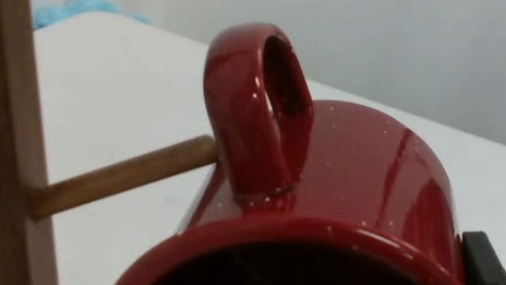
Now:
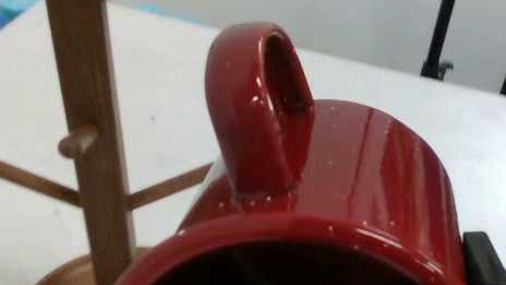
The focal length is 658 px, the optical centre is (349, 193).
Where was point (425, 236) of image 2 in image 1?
moved
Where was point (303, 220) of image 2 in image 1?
moved
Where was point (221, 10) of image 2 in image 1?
hidden
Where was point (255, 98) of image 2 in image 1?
moved
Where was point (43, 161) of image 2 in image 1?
hidden
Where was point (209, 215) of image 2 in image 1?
on the gripper
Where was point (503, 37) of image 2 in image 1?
out of view
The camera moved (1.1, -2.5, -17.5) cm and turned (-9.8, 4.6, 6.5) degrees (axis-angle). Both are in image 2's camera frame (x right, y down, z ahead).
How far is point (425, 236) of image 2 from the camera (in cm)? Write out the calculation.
Same point in image 1: it moved, so can't triangulate
Estimated depth ≈ 14.1 cm
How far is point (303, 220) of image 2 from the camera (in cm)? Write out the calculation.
Same point in image 1: it moved, so can't triangulate
Estimated depth ≈ 12.6 cm
